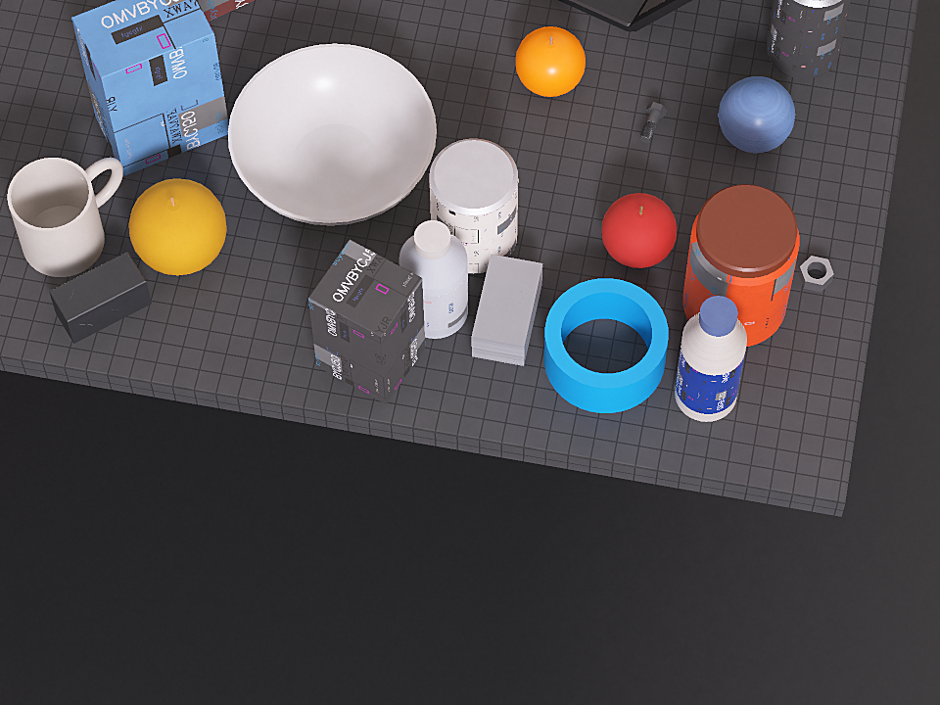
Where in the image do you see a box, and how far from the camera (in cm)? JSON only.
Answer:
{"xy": [100, 297], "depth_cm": 233.1}

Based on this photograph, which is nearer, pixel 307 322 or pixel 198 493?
pixel 307 322

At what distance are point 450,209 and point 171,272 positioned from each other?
250 millimetres

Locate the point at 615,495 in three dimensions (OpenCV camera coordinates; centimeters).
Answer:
(17.3, 17.0, 329.2)

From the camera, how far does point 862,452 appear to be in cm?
331.5

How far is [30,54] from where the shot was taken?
2489mm

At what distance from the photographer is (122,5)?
2.32 metres

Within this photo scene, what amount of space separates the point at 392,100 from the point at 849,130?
40.4 centimetres

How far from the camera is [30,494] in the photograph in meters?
3.30

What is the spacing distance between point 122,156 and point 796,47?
595 mm

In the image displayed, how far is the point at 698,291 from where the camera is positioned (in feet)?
7.53

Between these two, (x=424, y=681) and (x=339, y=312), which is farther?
(x=424, y=681)

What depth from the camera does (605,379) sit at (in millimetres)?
2287

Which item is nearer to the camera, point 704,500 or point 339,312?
point 339,312

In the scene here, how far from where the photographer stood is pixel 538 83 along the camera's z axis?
2429 mm

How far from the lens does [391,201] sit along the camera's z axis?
238.8 cm

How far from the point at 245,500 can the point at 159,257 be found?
990mm

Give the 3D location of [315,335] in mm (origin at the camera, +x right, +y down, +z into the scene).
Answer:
(-127, -14, 2291)
